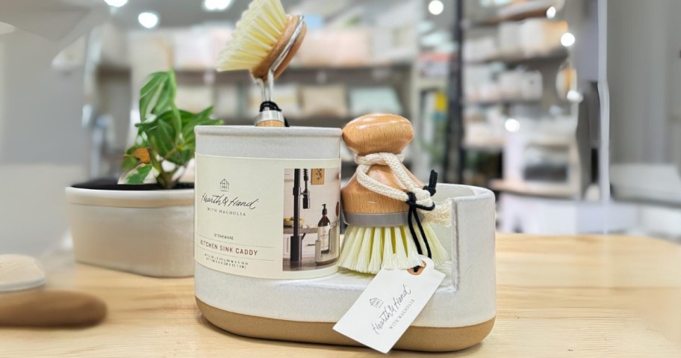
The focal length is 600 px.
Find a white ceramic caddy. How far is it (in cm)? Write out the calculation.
Pixel: (343, 286)
Endpoints: (197, 264), (495, 291)
Size in the image = sqrt((495 - 197)^2 + (291 - 264)^2) = 299 px
True size: about 17.9 cm
Depth = focal length * true size / size in the image = 600 * 17.9 / 299 = 35.9 cm
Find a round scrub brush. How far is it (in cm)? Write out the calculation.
Pixel: (384, 199)
Endpoints: (375, 114), (392, 268)
Size in the image = sqrt((392 - 375)^2 + (268 - 114)^2) = 155 px
True size: about 9.7 cm
Depth = focal length * true size / size in the image = 600 * 9.7 / 155 = 37.5 cm
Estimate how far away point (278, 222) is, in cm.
35.2
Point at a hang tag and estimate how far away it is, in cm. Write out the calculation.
Pixel: (390, 306)
Endpoints: (351, 338), (434, 268)
Size in the image = sqrt((434 - 351)^2 + (338 - 268)^2) = 109 px
True size: about 6.4 cm
Depth = focal length * true size / size in the image = 600 * 6.4 / 109 = 35.2 cm
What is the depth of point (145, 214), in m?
0.480
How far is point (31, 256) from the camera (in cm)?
41.5
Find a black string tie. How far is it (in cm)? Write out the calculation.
Pixel: (416, 217)
Endpoints: (414, 271), (431, 170)
Size in the image = sqrt((431 - 414)^2 + (271 - 170)^2) = 102 px
True size: about 6.4 cm
Depth = focal length * true size / size in the image = 600 * 6.4 / 102 = 37.6 cm
